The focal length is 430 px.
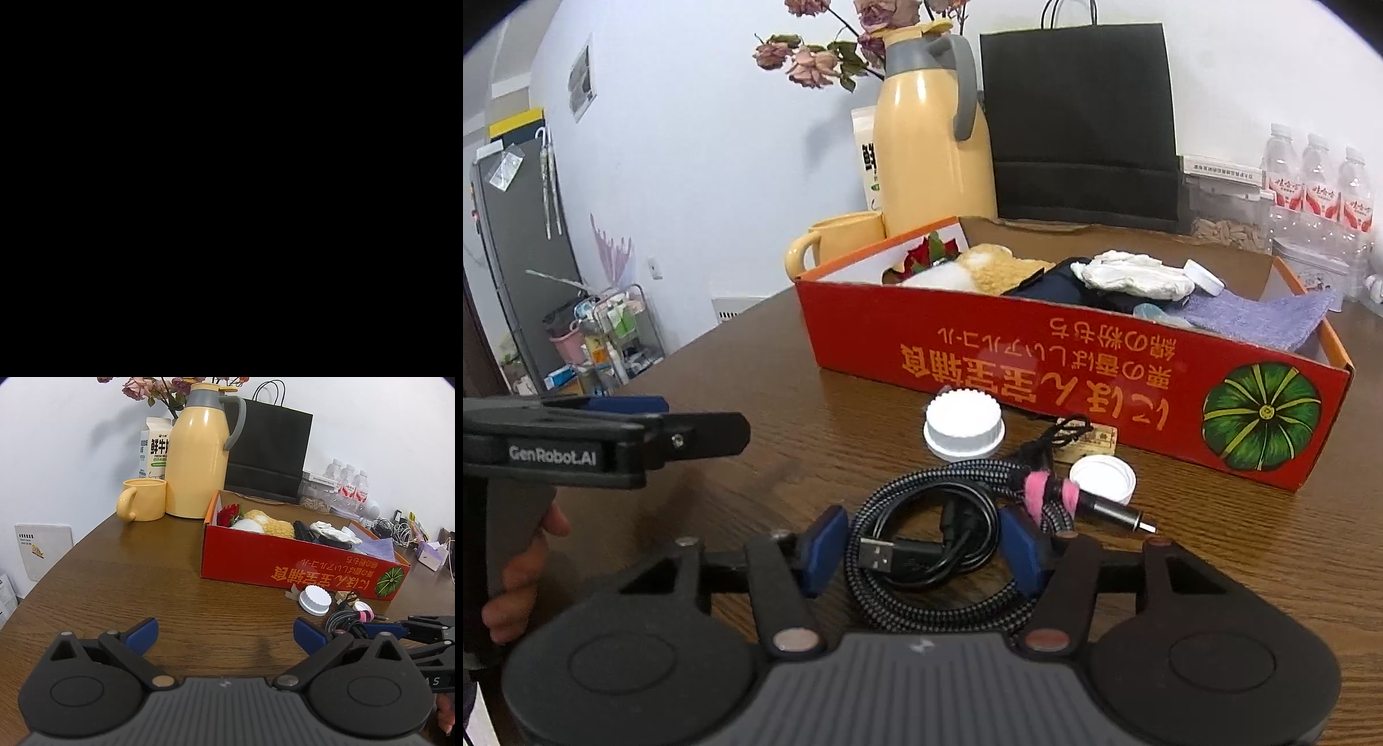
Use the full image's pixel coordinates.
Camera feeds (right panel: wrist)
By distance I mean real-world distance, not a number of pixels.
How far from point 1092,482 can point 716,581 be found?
14.9cm

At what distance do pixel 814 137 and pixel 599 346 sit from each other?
4.515 feet

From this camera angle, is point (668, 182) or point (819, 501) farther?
point (668, 182)

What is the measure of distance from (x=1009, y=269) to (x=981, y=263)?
25 millimetres

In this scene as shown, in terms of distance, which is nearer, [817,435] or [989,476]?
[989,476]

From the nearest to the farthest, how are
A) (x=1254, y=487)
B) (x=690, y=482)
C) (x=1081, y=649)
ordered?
(x=1081, y=649), (x=1254, y=487), (x=690, y=482)

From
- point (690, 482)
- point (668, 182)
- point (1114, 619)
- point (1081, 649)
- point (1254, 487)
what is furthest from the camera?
point (668, 182)

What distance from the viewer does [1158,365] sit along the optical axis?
0.17m

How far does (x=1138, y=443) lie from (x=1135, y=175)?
40.7 cm

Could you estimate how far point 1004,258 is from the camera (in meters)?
0.31

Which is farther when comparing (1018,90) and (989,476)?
(1018,90)

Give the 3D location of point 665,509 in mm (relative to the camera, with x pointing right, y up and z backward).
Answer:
(-145, -54, -204)

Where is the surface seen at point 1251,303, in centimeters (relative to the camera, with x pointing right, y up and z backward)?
(21.2, 7.1, -21.2)

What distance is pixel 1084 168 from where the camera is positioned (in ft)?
1.48

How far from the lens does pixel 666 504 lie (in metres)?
0.21

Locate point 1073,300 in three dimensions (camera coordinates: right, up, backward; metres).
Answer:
(0.091, 0.069, -0.245)

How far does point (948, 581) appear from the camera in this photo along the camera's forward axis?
0.14m

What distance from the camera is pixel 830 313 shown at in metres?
0.27

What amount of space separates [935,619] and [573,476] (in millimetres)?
119

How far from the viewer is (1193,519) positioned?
15.7cm

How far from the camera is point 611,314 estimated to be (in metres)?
1.30

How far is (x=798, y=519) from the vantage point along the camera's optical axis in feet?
0.63

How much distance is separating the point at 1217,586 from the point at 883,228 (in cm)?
51.5
